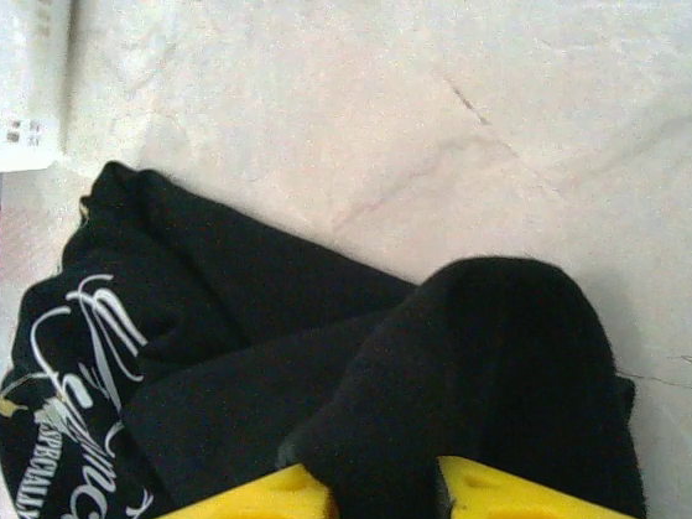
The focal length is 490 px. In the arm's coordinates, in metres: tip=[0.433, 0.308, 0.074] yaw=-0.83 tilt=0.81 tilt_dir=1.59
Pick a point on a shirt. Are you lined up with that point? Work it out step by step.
Shirt: at (483, 359)
Going straight down, the gripper lands at: (469, 446)
Gap right in the image ≈ 0.008 m
Gap up in the image ≈ 0.022 m
Image right, in the arm's axes = (cos(yaw), sin(yaw)) = (cos(-0.83), sin(-0.83)) = (0.675, -0.738)
Image up, in the arm's axes = (-sin(yaw), cos(yaw)) = (0.738, 0.675)
Move = gap right × image right + gap up × image up = 0.008 × (0.675, -0.738) + 0.022 × (0.738, 0.675) = (0.022, 0.009) m
New position = tip + move = (0.433, 0.308) + (0.022, 0.009) = (0.455, 0.317) m
Length of the move = √(0.022² + 0.009²) = 0.024 m
Lined up (within 0.02 m)? 0.024 ≥ 0.02, so no
